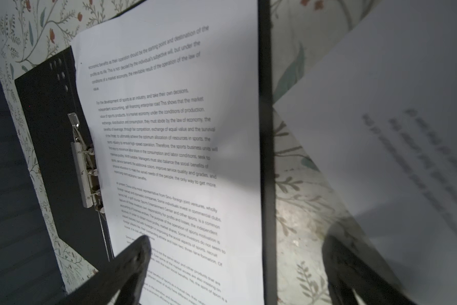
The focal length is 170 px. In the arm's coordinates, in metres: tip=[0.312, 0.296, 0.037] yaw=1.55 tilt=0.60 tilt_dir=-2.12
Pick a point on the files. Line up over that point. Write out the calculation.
Files: pixel (170, 125)
Spot straight below the gripper: (255, 220)
Offset right in the image ≈ -0.071 m
Offset up in the image ≈ 0.059 m
Image right, in the arm's axes = (cos(yaw), sin(yaw)) = (cos(1.55), sin(1.55)) = (0.021, 1.000)
Image up, in the arm's axes = (-sin(yaw), cos(yaw)) = (-1.000, 0.021)
Move = offset right × image right + offset up × image up = -0.071 × (0.021, 1.000) + 0.059 × (-1.000, 0.021) = (-0.060, -0.070) m
Goal = tip + move = (0.312, 0.296) + (-0.060, -0.070) = (0.252, 0.226) m
Distance to move = √((-0.060)² + (-0.070)²) = 0.092 m
Already lined up (within 0.02 m)? 0.092 ≥ 0.02, so no
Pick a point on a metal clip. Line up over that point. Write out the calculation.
Metal clip: pixel (85, 168)
Spot straight below the gripper: (255, 220)
Offset right in the image ≈ -0.193 m
Offset up in the image ≈ 0.012 m
Image right, in the arm's axes = (cos(yaw), sin(yaw)) = (cos(1.55), sin(1.55)) = (0.021, 1.000)
Image up, in the arm's axes = (-sin(yaw), cos(yaw)) = (-1.000, 0.021)
Move = offset right × image right + offset up × image up = -0.193 × (0.021, 1.000) + 0.012 × (-1.000, 0.021) = (-0.016, -0.193) m
Goal = tip + move = (0.312, 0.296) + (-0.016, -0.193) = (0.296, 0.103) m
Distance to move = √((-0.016)² + (-0.193)²) = 0.194 m
Already lined up (within 0.02 m)? 0.194 ≥ 0.02, so no
